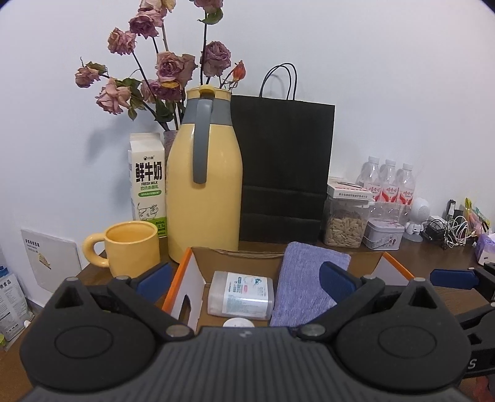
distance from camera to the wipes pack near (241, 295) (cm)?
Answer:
27.3 centimetres.
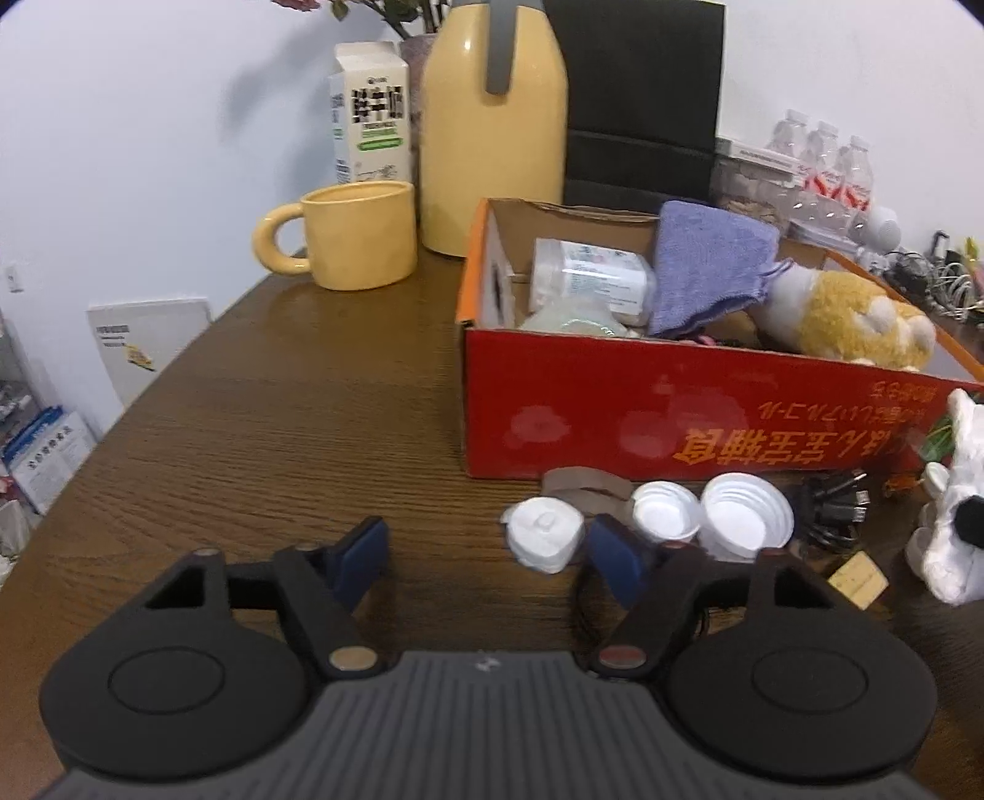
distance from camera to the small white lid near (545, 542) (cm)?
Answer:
15.7 centimetres.
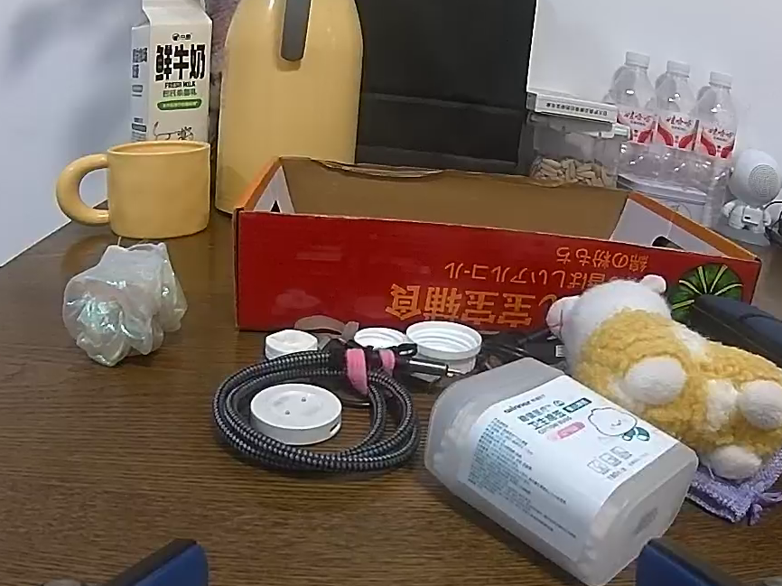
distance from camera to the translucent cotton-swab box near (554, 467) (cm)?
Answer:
21.6 centimetres.
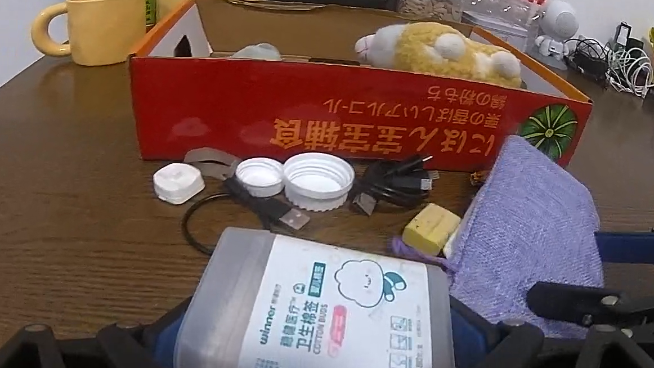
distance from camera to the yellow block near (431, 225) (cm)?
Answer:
22.0 centimetres.
